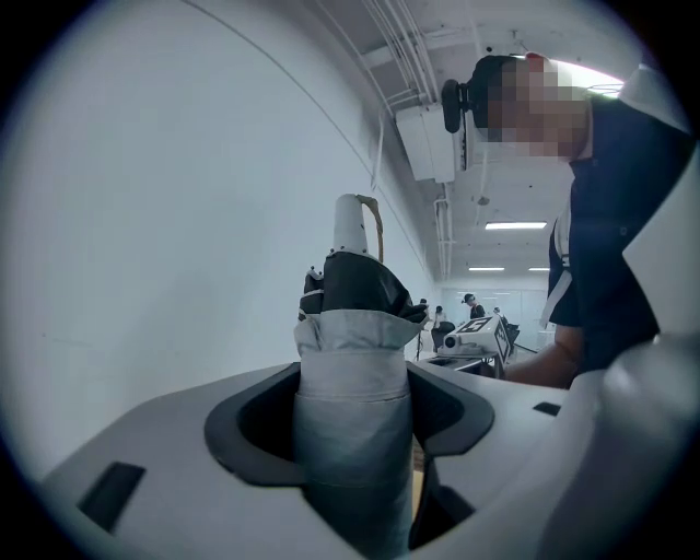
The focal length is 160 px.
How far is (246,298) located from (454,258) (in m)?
6.67

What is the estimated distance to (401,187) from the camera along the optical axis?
1998mm

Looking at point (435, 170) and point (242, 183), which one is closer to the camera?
point (242, 183)

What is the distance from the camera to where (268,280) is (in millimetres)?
499

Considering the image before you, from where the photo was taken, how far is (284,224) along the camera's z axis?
543mm

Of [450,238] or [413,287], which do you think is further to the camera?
[450,238]

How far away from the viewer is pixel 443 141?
4.150 ft

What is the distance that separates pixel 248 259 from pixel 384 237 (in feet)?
3.78

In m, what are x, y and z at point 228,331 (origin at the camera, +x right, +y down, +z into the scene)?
(-0.330, 0.139, 0.384)

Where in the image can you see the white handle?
[351,224]

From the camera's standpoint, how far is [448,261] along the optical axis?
14.382 feet

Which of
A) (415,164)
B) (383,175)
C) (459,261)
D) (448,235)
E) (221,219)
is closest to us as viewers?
(221,219)

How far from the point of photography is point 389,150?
1.67 metres

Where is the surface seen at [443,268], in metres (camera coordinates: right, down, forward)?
(3.053, -0.417, 4.899)

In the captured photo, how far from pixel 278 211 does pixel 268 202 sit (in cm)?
4.6

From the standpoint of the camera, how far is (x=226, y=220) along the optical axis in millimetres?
376

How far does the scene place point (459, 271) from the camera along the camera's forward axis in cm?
557.0

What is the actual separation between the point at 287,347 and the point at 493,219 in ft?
17.00
